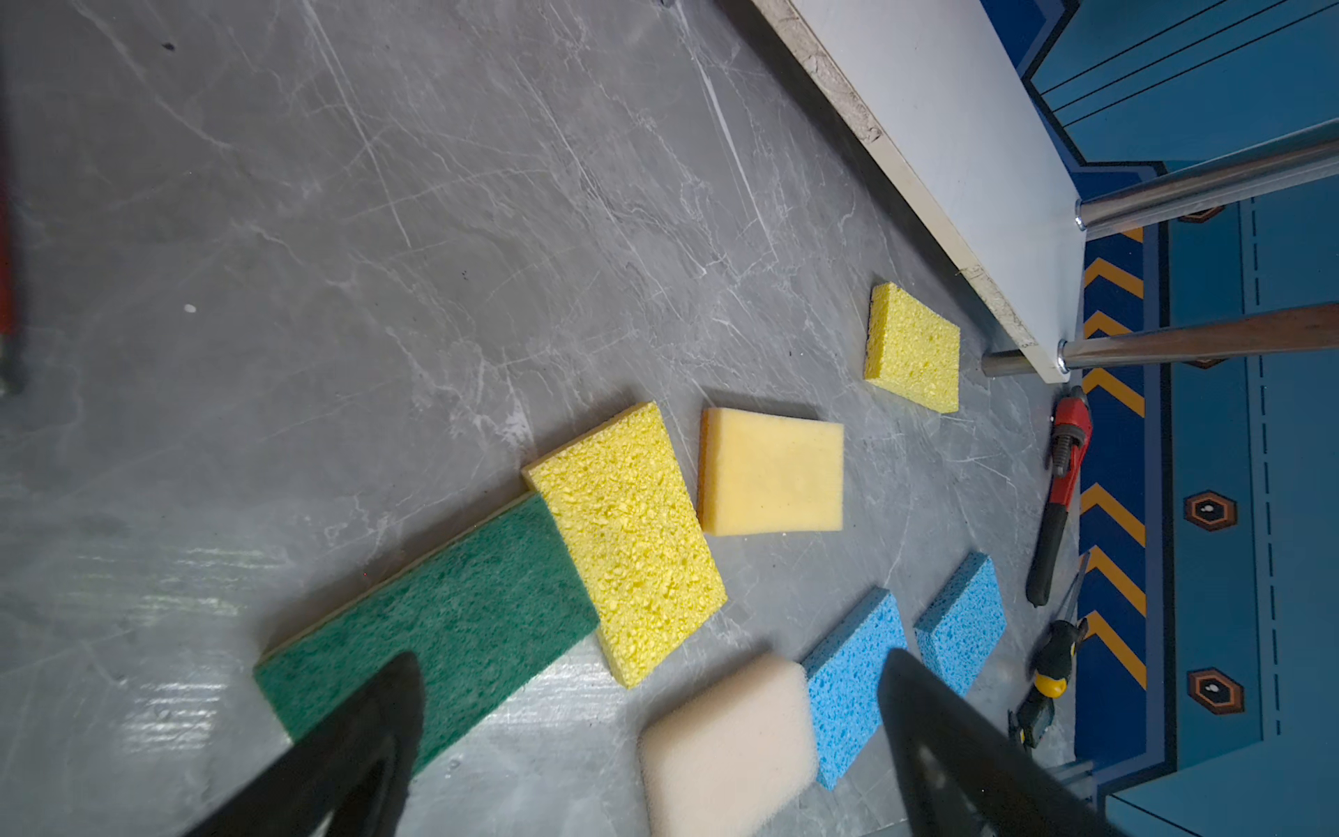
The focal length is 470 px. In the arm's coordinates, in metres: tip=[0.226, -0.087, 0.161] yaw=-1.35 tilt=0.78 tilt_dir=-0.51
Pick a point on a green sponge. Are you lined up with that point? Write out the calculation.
Green sponge: at (450, 615)
Spot straight below the gripper: (492, 558)
Gap right in the picture ≈ -0.016 m
Gap up in the picture ≈ -0.020 m
Picture right, in the arm's axes = (cos(yaw), sin(yaw)) = (cos(-1.35), sin(-1.35)) = (0.219, -0.976)
Picture up, in the arm's axes = (-sin(yaw), cos(yaw)) = (0.976, 0.219)
Move = gap right · picture right + gap up · picture up = -0.016 · (0.219, -0.976) + (-0.020) · (0.976, 0.219) = (-0.023, 0.011) m
New position = tip + move = (0.226, -0.087) + (-0.023, 0.011) = (0.203, -0.076) m
Length of the move = √((-0.023)² + 0.011²) = 0.025 m
Lined up (within 0.02 m)? 0.025 ≥ 0.02, so no
